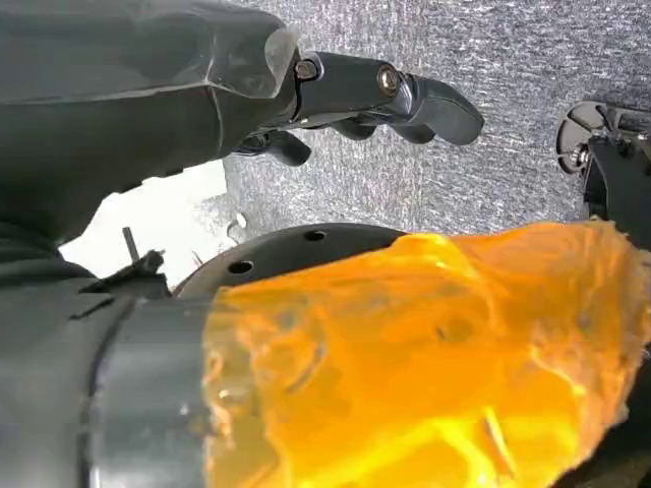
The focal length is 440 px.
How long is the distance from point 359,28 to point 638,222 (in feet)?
2.215

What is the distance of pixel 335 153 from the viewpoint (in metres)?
1.003

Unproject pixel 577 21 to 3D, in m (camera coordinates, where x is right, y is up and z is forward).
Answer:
(0.313, 0.278, 0.515)

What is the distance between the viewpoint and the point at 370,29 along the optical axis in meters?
0.789

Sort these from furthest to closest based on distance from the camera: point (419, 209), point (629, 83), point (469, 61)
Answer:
point (419, 209) → point (469, 61) → point (629, 83)

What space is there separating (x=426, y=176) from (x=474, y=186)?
10.5 centimetres

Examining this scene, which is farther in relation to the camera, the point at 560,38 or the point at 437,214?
the point at 437,214

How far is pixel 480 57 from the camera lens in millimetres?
636

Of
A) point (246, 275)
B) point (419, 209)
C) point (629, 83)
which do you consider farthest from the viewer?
point (419, 209)

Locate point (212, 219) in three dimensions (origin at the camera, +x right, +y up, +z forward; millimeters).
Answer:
(-403, 89, 1603)

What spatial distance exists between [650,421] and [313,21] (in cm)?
93.4

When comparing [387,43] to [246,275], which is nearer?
[246,275]

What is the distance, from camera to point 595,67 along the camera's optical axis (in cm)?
51.4

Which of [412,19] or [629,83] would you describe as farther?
[412,19]

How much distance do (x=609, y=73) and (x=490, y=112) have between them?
176 mm

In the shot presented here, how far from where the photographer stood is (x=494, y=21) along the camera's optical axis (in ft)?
1.971

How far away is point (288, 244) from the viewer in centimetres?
16.5

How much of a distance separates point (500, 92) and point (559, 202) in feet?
0.613

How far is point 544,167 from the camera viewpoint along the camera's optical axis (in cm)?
61.6

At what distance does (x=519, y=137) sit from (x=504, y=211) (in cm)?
13.0

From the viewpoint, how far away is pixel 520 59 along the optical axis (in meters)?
0.588

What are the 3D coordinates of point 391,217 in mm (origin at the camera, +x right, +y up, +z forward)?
(142, 58, 934)

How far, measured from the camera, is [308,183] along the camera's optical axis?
1133 millimetres
